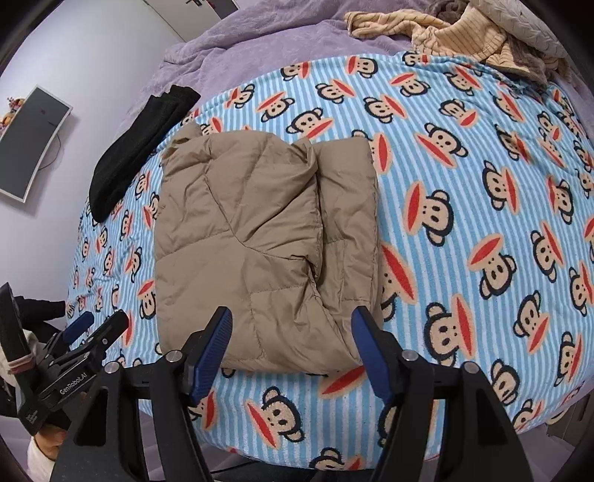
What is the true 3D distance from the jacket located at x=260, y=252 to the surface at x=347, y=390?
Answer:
18.0 centimetres
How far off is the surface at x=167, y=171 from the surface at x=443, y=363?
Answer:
45.4 centimetres
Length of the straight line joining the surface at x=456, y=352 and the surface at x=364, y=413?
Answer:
12.1 centimetres
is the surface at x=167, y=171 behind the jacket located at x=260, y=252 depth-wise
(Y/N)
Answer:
Y
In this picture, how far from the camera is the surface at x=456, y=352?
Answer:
17.8 centimetres
